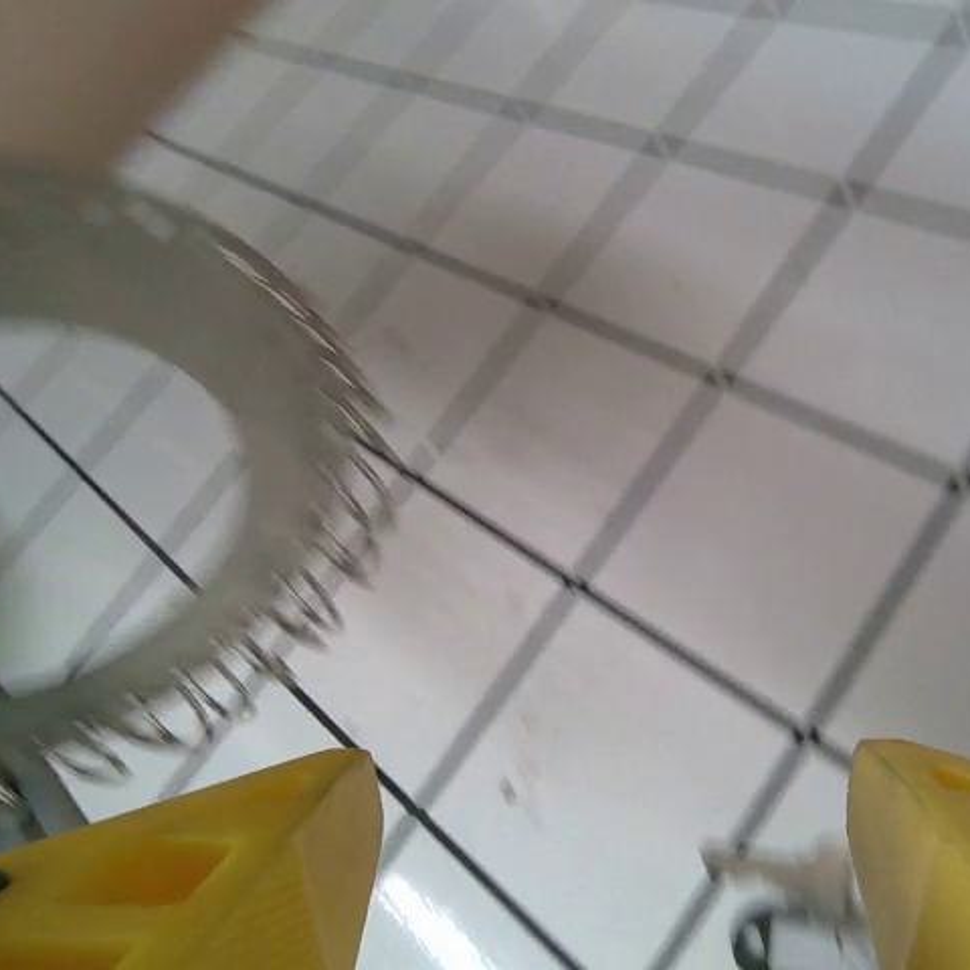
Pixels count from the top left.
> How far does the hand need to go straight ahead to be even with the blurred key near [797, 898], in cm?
Something like 8.8cm.
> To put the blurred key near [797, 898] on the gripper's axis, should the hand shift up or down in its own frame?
In the gripper's frame, the vertical direction toward the blurred key near [797, 898] is down.
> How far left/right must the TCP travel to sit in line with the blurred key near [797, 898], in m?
0.057m right to line up with the blurred key near [797, 898].
